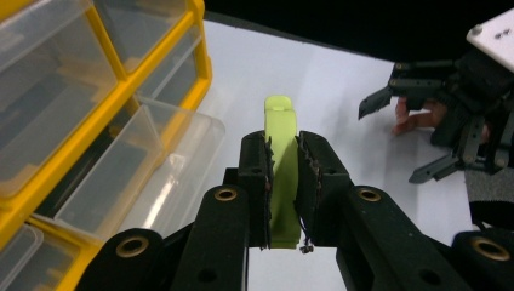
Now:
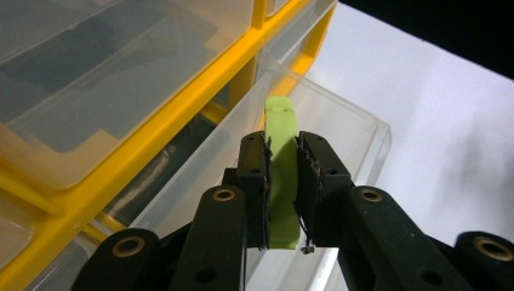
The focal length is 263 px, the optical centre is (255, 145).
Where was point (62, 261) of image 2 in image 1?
[18, 238]
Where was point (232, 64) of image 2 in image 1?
[109, 108]
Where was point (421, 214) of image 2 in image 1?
hidden
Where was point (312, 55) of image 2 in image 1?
[206, 77]
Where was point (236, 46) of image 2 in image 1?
[111, 96]
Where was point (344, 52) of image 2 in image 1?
[239, 67]
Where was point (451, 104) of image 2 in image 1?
[326, 88]
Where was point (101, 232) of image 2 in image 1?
[41, 221]
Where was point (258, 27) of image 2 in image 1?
[125, 80]
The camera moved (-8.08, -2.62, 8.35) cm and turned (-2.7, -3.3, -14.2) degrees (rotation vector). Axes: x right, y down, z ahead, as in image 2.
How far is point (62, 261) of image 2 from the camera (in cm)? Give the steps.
In image 1: (18, 238)
Lens distortion: small
Corrected for the turn = (18, 238) rotated by (2.7, 3.3, 14.2) degrees = (33, 165)
Shift in y = 165 - 261 = -96 px
Pixels from centre = 165 - 145 = 20 px
Depth = (focal length * move down - pixels from centre * move ahead) / shift = (263 * (-2.62) - 20 * 8.35) / (-96) = (-689.06 - 167) / (-96) = -856.06 / (-96) = 8.9 cm
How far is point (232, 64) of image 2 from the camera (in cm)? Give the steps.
In image 1: (109, 108)
Lens distortion: small
Corrected for the turn = (109, 108) rotated by (2.7, 3.3, 14.2) degrees = (141, 64)
Shift in x = 141 - 232 = -91 px
Pixels from centre = 141 - 255 = -114 px
Depth = (focal length * move right - pixels from centre * move ahead) / shift = (263 * (-8.08) - (-114) * 8.35) / (-91) = (-2125.04 - (-951.9)) / (-91) = -1173.14 / (-91) = 12.9 cm
